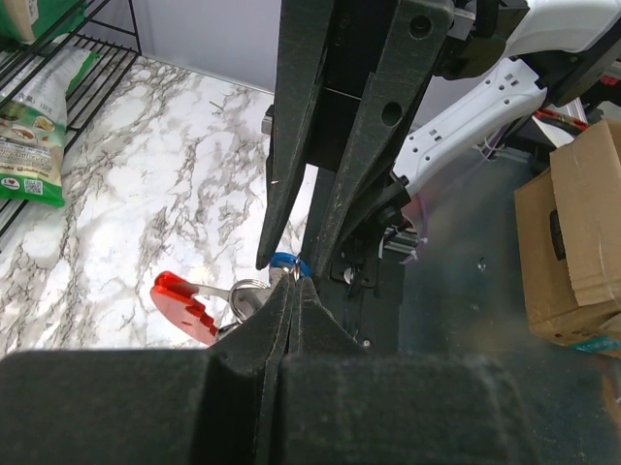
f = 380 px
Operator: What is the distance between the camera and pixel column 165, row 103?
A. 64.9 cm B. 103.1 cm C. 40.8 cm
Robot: A
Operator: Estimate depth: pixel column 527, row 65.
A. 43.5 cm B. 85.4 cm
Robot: A
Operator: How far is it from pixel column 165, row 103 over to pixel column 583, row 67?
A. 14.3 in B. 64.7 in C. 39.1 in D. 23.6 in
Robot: D
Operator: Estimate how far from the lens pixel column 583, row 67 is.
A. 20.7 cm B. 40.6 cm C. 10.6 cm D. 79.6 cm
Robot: B
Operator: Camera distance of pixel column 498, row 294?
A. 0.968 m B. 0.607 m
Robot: B
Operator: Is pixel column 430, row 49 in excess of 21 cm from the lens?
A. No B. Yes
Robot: A
